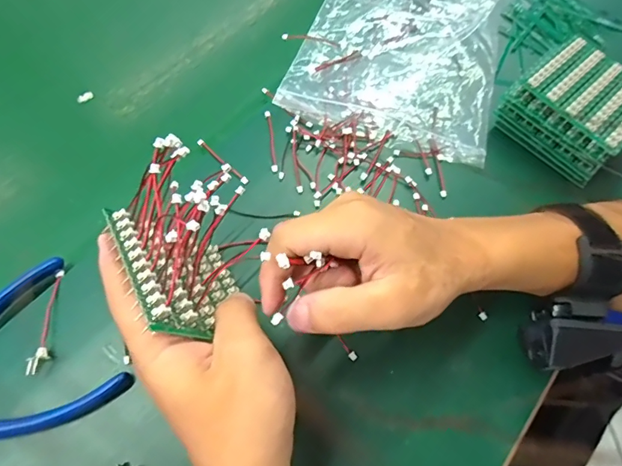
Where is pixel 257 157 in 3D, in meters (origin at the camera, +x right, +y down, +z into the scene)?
(-0.042, -0.060, 0.359)

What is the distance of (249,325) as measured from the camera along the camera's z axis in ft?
0.759

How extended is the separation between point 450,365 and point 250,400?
15.0cm

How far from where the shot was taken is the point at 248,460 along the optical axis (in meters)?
0.206

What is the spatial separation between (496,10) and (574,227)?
274mm

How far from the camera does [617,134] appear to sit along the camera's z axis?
0.353 meters

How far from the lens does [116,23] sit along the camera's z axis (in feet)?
1.640

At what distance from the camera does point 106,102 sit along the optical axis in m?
0.531

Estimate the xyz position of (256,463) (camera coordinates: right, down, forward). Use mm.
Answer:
(-23, 100, 206)

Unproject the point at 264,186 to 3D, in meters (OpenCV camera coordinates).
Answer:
(-0.035, -0.036, 0.349)

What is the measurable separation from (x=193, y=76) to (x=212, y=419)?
31.2 cm

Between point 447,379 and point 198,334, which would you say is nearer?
point 198,334

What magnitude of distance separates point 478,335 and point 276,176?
0.186 m

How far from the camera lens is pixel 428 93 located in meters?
0.382

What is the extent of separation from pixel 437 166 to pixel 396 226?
0.489 feet

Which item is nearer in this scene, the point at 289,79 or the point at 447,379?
the point at 447,379

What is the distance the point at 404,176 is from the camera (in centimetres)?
35.0

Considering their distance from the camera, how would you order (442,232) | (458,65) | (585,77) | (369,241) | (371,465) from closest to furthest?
(369,241) < (442,232) < (371,465) < (585,77) < (458,65)

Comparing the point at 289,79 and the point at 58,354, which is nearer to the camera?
the point at 58,354

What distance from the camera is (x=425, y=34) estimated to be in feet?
1.324

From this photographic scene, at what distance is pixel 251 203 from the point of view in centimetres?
34.3

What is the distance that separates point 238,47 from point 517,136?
257 mm

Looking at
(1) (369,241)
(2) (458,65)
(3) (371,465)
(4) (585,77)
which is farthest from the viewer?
(2) (458,65)
